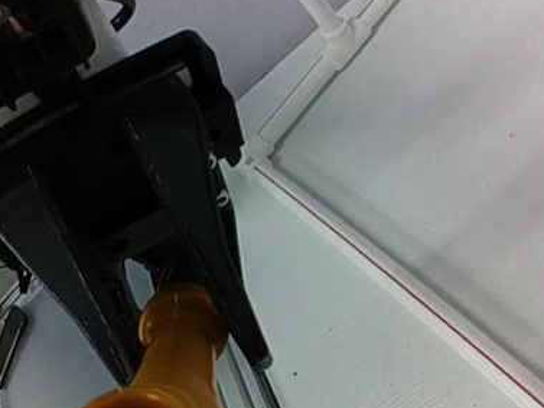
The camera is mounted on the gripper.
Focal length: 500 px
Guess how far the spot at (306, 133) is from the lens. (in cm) Somewhere near 59.8 centimeters.
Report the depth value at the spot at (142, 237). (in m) 0.175 meters from the camera.
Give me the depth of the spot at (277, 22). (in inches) The camera is 26.8 inches from the spot at (277, 22).
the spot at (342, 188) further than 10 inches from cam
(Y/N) Y
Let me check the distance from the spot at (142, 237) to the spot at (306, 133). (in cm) approx 44.2 centimeters
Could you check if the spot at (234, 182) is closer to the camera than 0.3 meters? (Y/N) N
